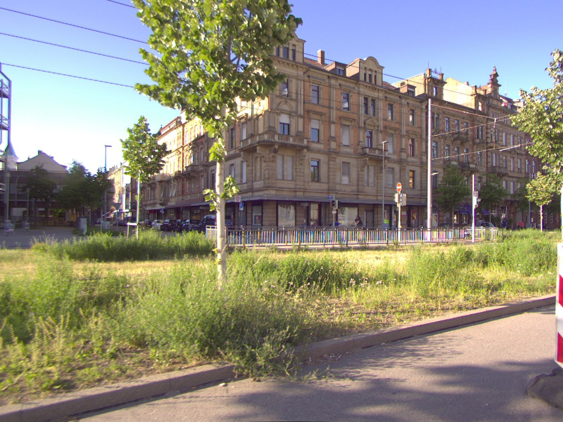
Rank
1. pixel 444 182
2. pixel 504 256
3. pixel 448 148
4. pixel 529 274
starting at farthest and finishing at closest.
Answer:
1. pixel 448 148
2. pixel 444 182
3. pixel 504 256
4. pixel 529 274

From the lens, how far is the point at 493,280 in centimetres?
731

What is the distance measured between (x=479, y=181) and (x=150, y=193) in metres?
59.6

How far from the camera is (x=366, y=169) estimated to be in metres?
39.7

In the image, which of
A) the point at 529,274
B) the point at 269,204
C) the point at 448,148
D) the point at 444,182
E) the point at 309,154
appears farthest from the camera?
the point at 448,148

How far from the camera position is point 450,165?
39.5 meters

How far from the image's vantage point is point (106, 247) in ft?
39.8

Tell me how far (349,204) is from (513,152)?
36760mm

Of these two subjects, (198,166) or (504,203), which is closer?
(198,166)

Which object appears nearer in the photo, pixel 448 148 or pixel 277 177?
pixel 277 177

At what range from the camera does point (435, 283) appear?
6.74 m

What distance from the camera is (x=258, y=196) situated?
100 feet

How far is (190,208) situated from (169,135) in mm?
16507

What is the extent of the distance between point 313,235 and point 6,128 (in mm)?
48434

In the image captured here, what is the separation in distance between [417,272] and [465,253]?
408cm

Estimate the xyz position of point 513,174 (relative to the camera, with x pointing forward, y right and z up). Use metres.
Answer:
(56.22, 38.42, 5.81)

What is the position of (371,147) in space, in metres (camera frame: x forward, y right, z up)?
(38.65, 10.15, 6.85)

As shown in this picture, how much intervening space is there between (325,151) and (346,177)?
3977mm

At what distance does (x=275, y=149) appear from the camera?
32410mm

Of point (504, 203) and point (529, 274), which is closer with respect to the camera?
point (529, 274)

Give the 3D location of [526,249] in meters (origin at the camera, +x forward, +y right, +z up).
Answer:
(9.77, 7.08, -1.07)

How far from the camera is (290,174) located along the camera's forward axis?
3451cm

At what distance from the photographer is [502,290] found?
20.8 ft
